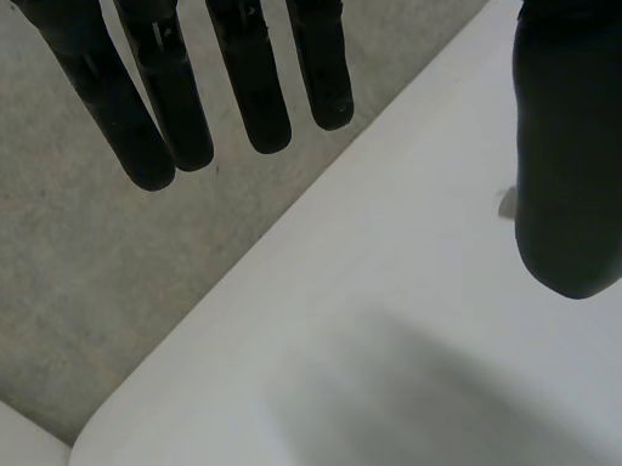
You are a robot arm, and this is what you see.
The surface at 128,447 and the surface at 91,352 sit about 17.2 centimeters from each other.
From the lens, the surface at 91,352 is about 56.6 centimeters away.
From the lens, the surface at 238,380 is about 37.4 centimeters away.
In the comparison between the surface at 128,447 and the surface at 69,243, the closer to the camera is the surface at 128,447.
